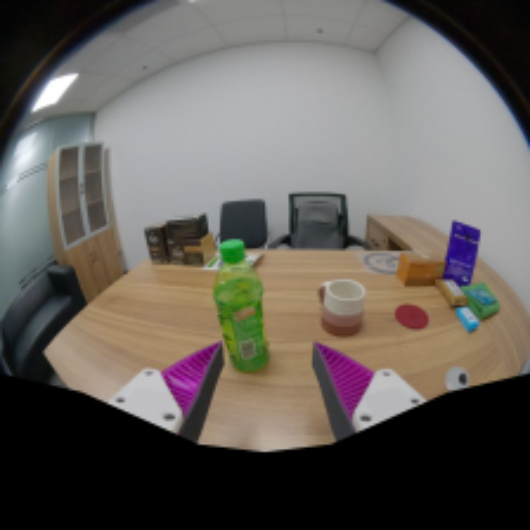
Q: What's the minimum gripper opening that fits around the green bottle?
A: 4.7cm
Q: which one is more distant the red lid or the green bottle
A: The red lid
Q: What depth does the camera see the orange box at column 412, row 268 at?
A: 43.3cm
